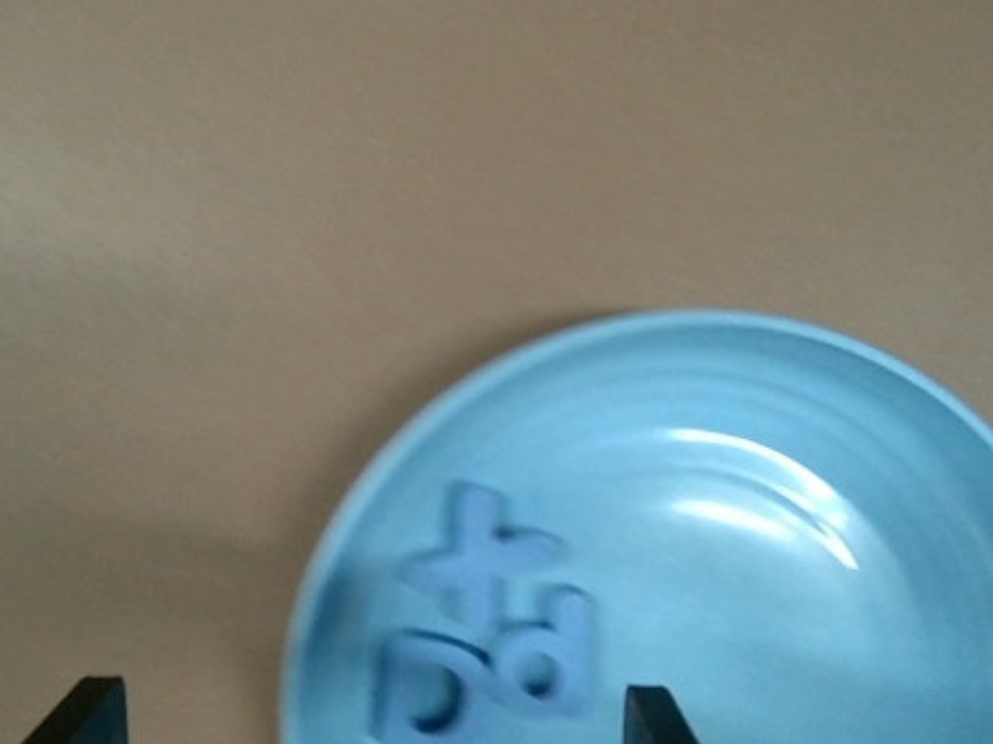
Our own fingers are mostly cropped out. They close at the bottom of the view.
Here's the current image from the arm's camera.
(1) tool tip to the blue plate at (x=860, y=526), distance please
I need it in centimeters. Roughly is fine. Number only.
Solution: 14
